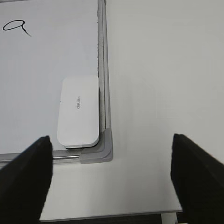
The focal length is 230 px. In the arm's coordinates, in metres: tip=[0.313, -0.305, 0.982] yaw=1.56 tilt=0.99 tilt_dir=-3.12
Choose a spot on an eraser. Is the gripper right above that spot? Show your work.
Eraser: pixel (78, 112)
Spot straight below the gripper: (116, 209)
Error right in the picture ~ -0.053 m
Error up in the picture ~ 0.134 m
Picture right, in the arm's axes = (cos(yaw), sin(yaw)) = (cos(1.56), sin(1.56)) = (0.011, 1.000)
Picture up, in the arm's axes = (-sin(yaw), cos(yaw)) = (-1.000, 0.011)
Move = error right * picture right + error up * picture up = -0.053 * (0.011, 1.000) + 0.134 * (-1.000, 0.011) = (-0.135, -0.052) m
New position = tip + move = (0.313, -0.305) + (-0.135, -0.052) = (0.178, -0.357) m
Distance to move = sqrt((-0.135)**2 + (-0.052)**2) = 0.145 m
Lined up (within 0.02 m)? 0.145 >= 0.02, so no
